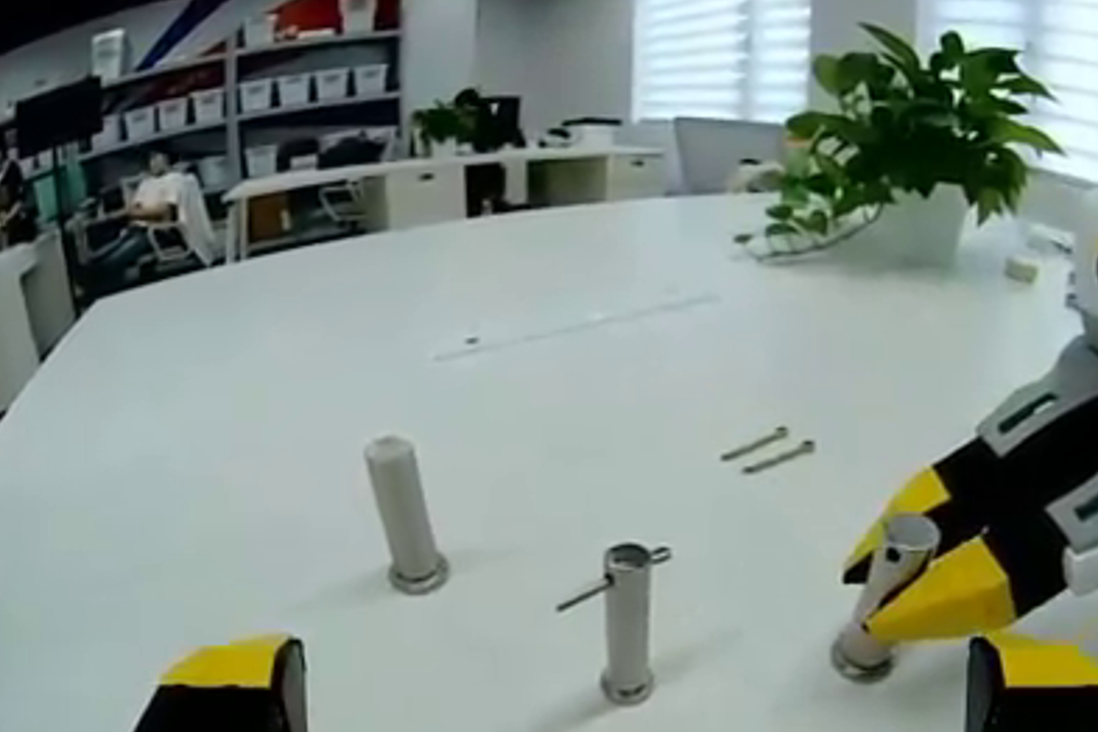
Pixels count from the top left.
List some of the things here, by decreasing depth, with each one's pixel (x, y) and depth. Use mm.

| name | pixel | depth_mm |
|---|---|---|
| white storage box | [370, 79] | 4265 |
| white storage box | [331, 85] | 4106 |
| green potted plant | [440, 127] | 3106 |
| white desk | [395, 194] | 2634 |
| green potted plant | [909, 141] | 684 |

